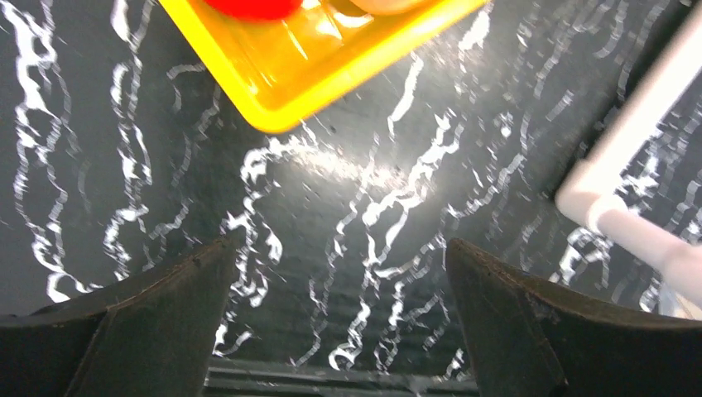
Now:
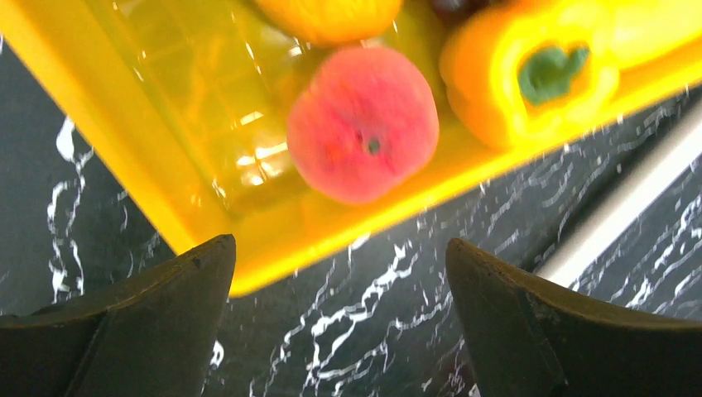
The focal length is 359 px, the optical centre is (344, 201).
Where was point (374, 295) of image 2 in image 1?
[422, 176]
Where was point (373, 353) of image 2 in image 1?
[430, 247]
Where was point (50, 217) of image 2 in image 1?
[116, 102]
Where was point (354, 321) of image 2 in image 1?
[406, 207]
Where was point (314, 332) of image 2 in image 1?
[367, 222]
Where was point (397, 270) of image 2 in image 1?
[443, 145]
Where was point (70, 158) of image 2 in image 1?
[125, 38]
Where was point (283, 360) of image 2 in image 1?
[340, 254]
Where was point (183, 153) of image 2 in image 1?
[219, 19]
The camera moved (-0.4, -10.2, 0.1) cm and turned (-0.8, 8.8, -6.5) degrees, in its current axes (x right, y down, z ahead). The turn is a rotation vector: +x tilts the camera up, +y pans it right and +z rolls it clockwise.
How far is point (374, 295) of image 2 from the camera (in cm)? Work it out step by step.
Match in image 1: (422, 176)
Lens distortion: small
Without the rotation = (422, 176) rotated by (0.8, -8.8, 6.5) degrees = (368, 177)
Shift in y = 177 − 295 = -118 px
Pixels from centre = 177 − 201 = -24 px
Depth = (focal length × move down − pixels from centre × move ahead) / shift = (359 × (-10.2) − (-24) × 0.1) / (-118) = (-3661.8 − (-2.4)) / (-118) = -3659.4 / (-118) = 31.0 cm
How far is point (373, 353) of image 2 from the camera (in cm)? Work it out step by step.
Match in image 1: (430, 247)
Lens distortion: small
Without the rotation = (430, 247) rotated by (0.8, -8.8, 6.5) degrees = (368, 247)
Shift in y = 247 − 353 = -106 px
Pixels from centre = 247 − 201 = 46 px
Depth = (focal length × move down − pixels from centre × move ahead) / shift = (359 × (-10.2) − 46 × 0.1) / (-106) = (-3661.8 − 4.6) / (-106) = -3666.4 / (-106) = 34.6 cm
